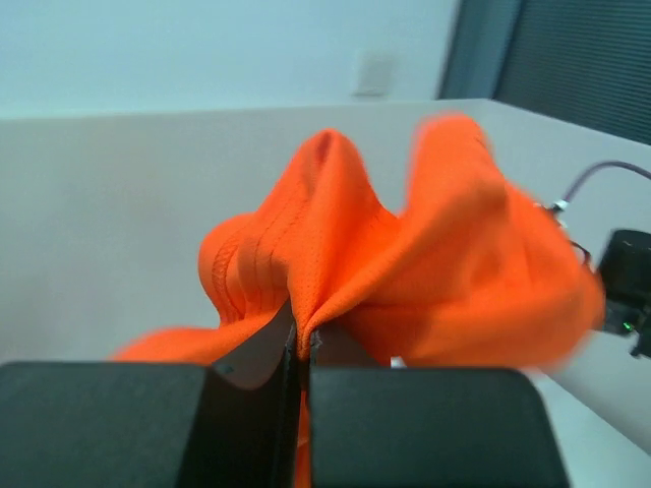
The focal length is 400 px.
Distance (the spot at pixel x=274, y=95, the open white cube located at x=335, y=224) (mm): Not in view
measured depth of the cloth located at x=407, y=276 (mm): 124
